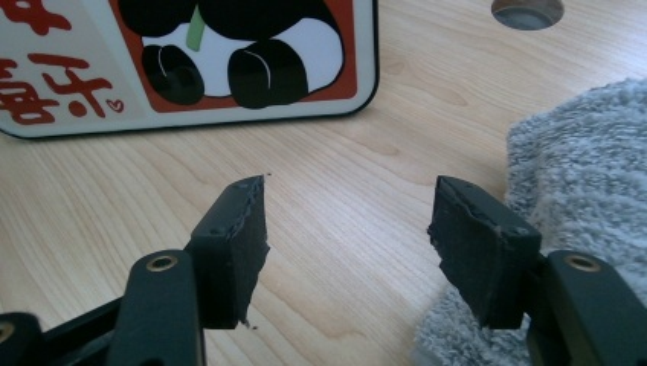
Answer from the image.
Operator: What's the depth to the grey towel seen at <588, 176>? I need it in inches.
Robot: approx. 4.5 inches
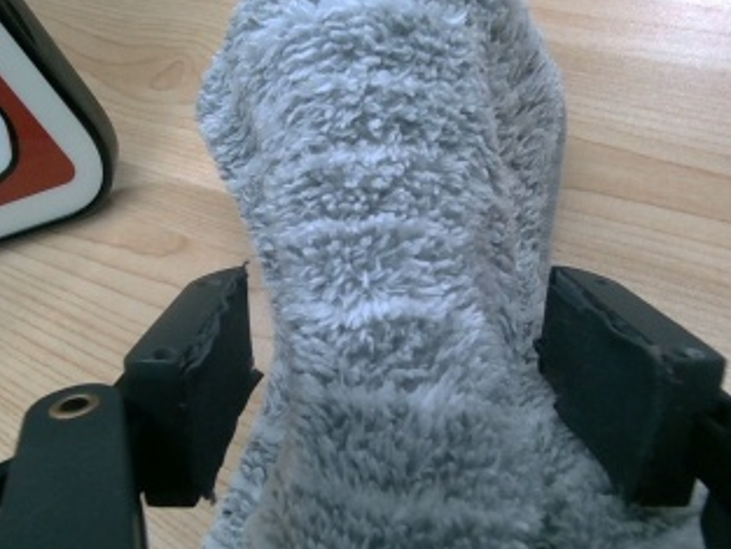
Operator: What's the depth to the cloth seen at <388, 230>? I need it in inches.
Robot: approx. 2.7 inches
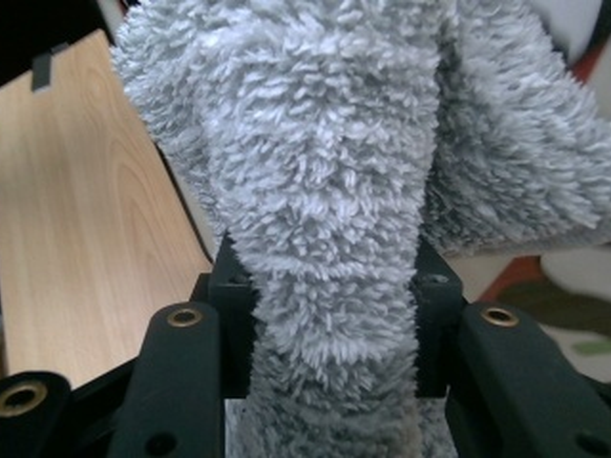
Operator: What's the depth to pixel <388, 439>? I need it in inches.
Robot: approx. 3.0 inches
